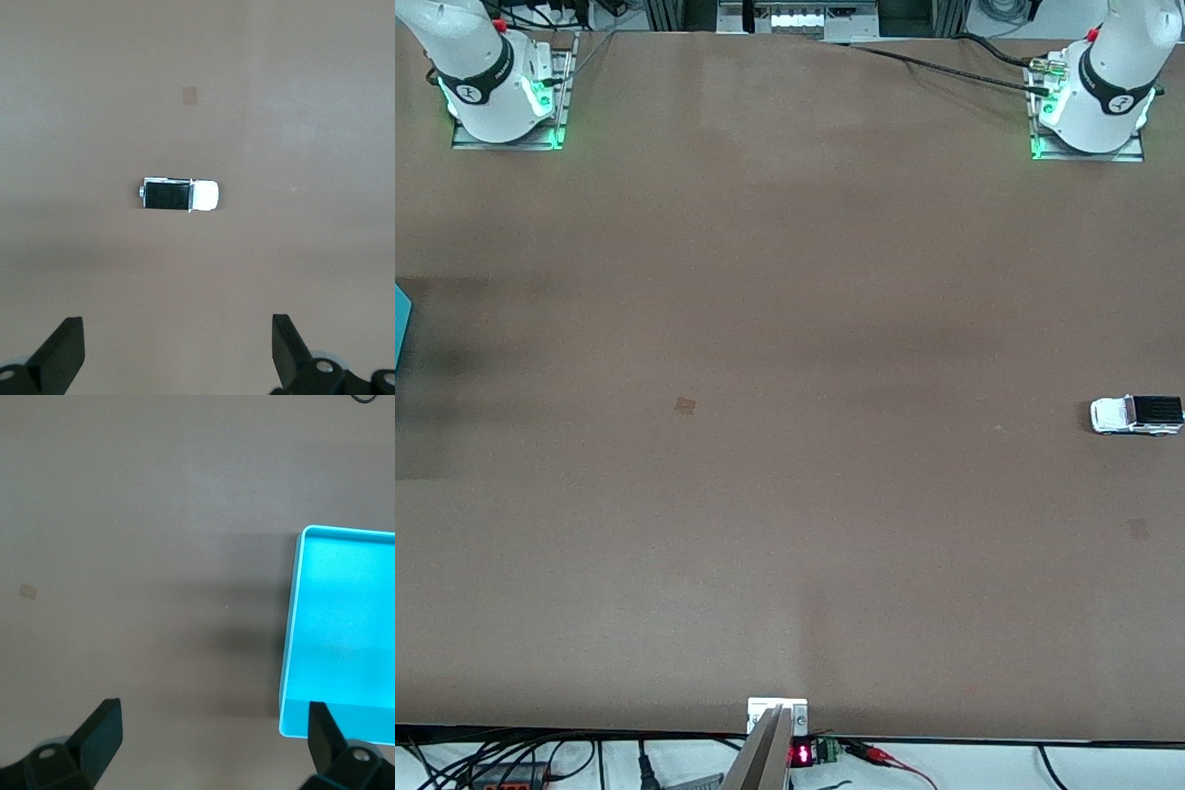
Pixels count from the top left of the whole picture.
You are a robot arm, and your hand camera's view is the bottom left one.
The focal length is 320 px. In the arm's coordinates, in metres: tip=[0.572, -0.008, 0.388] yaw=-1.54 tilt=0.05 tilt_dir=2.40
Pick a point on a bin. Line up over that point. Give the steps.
Bin: at (291, 617)
Where the gripper would land: (238, 594)
Gap right in the image: about 0.079 m
Gap up in the image: about -0.020 m
Image right, in the arm's axes = (cos(yaw), sin(yaw)) = (cos(-1.54), sin(-1.54)) = (0.031, -1.000)
Image up, in the arm's axes = (-sin(yaw), cos(yaw)) = (1.000, 0.031)
Move = gap right * image right + gap up * image up = 0.079 * (0.031, -1.000) + (-0.020) * (1.000, 0.031) = (-0.018, -0.080) m
Goal = tip + move = (0.572, -0.008) + (-0.018, -0.080) = (0.554, -0.088) m
Distance to move = sqrt((-0.018)^2 + (-0.080)^2) = 0.082 m
Lined up to begin with (within 0.02 m)? 0.082 >= 0.02, so no
